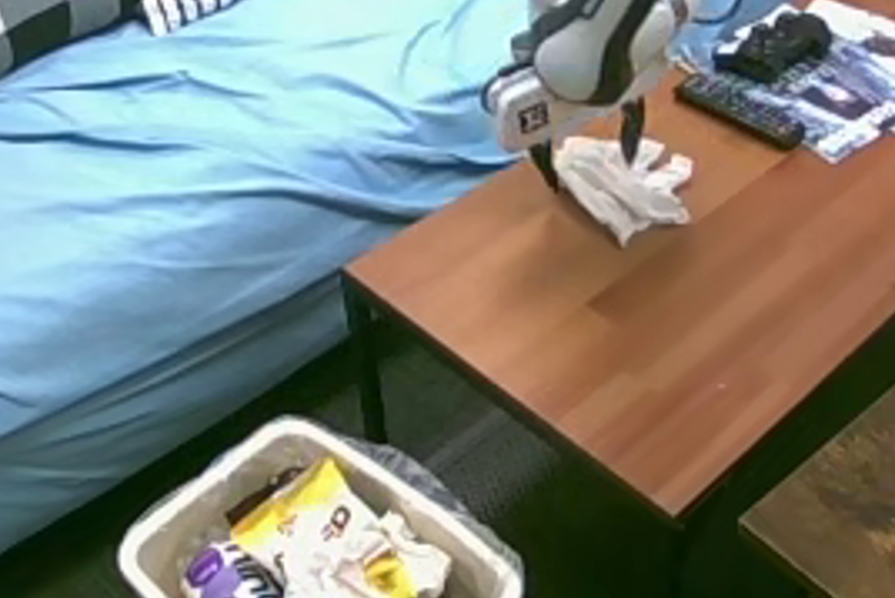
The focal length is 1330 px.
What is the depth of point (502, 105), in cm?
128.8
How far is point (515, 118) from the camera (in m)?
1.302
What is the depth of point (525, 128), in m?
1.316
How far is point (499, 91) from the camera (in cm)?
129.1
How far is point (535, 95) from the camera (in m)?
1.298
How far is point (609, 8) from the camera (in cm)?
108.1
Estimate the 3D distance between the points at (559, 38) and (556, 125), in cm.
22.5
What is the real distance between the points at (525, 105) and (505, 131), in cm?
3.4
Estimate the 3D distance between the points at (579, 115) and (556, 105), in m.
0.034
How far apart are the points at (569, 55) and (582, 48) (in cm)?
1.5
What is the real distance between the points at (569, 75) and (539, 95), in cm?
17.3
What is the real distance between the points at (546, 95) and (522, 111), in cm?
2.8
